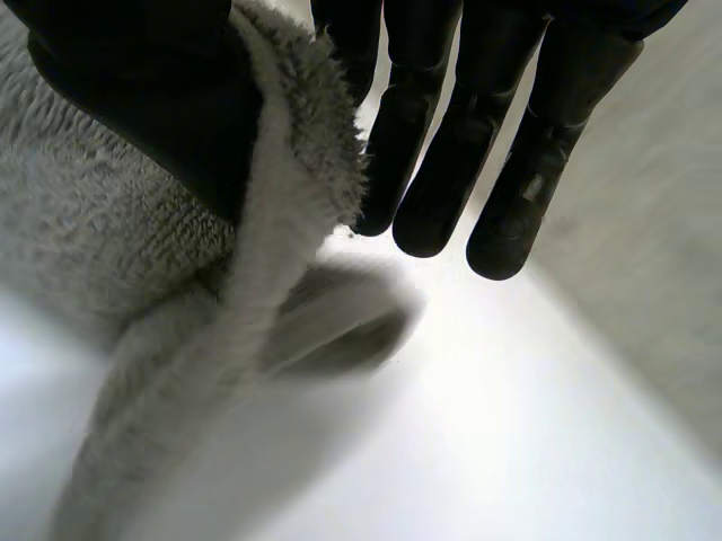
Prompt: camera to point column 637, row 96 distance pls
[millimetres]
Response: 545 millimetres

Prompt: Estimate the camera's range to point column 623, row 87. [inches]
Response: 21.8 inches

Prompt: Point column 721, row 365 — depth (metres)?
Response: 0.539 metres

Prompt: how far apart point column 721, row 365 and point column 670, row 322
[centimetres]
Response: 7.1 centimetres

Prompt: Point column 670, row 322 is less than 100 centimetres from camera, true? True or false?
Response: true

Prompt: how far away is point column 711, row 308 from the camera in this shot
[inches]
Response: 21.1 inches

